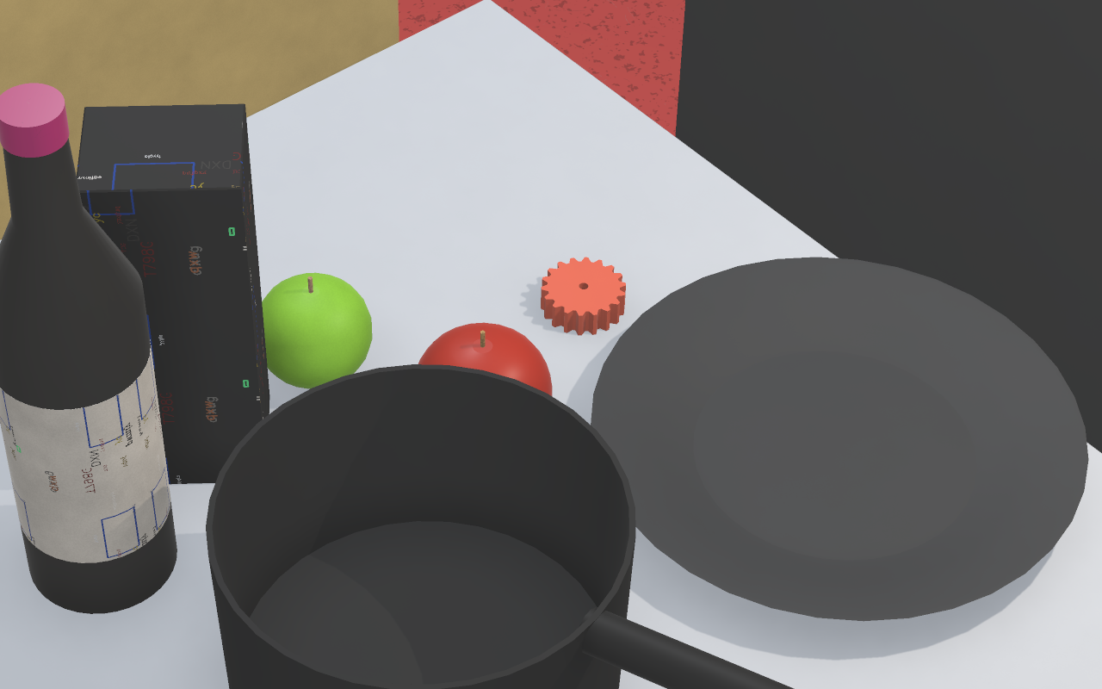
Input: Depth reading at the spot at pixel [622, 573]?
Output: 3.7 feet.
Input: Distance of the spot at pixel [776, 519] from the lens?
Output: About 4.3 feet.
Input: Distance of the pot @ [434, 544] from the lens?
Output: 4.2 feet.
